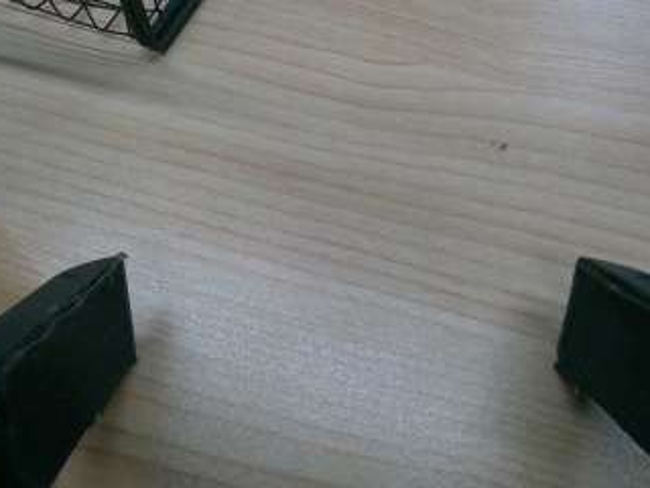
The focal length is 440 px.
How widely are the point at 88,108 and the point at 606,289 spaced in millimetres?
134

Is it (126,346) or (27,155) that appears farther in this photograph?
(27,155)

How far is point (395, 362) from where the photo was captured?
0.314ft

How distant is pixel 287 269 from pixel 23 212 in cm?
7.0

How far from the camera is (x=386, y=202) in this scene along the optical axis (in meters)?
0.114

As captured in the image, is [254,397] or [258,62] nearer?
[254,397]

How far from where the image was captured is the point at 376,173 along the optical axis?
0.386 feet

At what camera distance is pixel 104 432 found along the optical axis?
0.286 ft

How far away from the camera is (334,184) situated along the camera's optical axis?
11.6 centimetres

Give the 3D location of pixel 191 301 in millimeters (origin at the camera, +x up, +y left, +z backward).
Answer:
(-13, 31, -100)

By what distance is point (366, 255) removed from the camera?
0.107 metres

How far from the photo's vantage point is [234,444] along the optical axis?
87 mm

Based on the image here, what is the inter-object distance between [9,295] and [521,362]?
117 mm

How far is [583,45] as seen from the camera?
5.62 inches

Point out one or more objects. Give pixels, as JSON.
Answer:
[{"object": "basket", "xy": [151, 21]}]

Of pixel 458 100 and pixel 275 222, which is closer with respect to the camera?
pixel 275 222

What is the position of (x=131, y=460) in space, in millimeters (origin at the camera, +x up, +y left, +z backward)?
(-43, 38, -85)

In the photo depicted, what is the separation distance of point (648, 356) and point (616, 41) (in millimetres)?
121
